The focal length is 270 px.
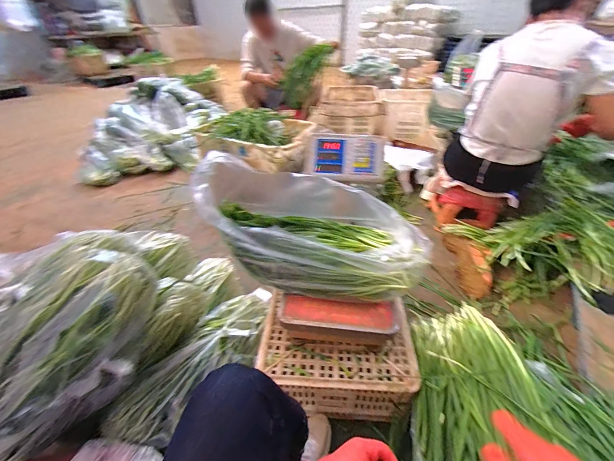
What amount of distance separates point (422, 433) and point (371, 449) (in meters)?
0.275

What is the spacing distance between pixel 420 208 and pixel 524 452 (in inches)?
50.64

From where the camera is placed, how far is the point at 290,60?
6.842 feet

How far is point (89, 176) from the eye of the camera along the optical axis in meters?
1.654

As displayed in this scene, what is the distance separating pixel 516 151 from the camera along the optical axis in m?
1.015

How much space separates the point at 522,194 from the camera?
1219 millimetres

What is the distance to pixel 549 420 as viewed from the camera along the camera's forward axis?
55.0 centimetres

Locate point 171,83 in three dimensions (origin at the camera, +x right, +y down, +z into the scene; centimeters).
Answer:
(-103.5, -111.2, 207.9)

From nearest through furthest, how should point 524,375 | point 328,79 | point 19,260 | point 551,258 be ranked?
point 524,375 → point 19,260 → point 551,258 → point 328,79

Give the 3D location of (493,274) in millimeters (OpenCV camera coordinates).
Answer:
(725, 170, 1067)

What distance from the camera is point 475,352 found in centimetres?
65.0

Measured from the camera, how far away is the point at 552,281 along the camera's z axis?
942 mm

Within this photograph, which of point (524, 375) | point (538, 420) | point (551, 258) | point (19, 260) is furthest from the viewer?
point (551, 258)

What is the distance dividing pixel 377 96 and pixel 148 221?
1.911 metres

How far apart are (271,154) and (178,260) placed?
2.359ft

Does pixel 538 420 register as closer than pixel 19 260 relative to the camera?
Yes

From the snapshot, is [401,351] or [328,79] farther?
[328,79]

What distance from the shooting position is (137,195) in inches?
64.00

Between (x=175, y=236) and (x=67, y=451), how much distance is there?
590 mm

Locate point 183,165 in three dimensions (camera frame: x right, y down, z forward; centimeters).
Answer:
(-80.9, -42.3, 178.2)

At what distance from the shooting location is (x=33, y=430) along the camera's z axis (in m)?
0.516

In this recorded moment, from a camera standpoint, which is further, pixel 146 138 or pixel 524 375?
pixel 146 138

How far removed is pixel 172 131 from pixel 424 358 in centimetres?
197.1
